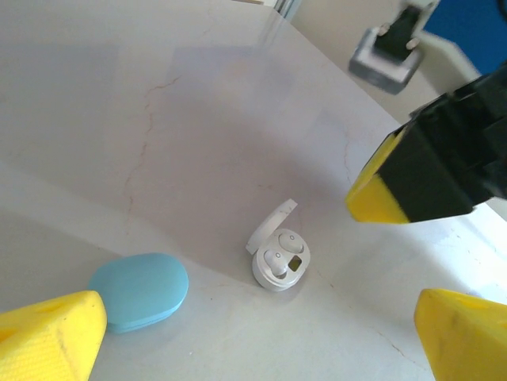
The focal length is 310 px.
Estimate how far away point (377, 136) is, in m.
0.530
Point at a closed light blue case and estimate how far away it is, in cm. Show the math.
Position in the image: (140, 290)
Edge pixels: (129, 257), (152, 323)
Apparent size = √((152 - 129)² + (323 - 257)²) = 70 px
True size ≈ 4.2 cm
Depth = focal length × true size / apparent size = 310 × 4.2 / 70 = 18.6 cm
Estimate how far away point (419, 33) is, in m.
0.185
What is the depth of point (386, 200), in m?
0.193
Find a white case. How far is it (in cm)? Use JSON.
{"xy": [279, 270], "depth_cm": 24.3}
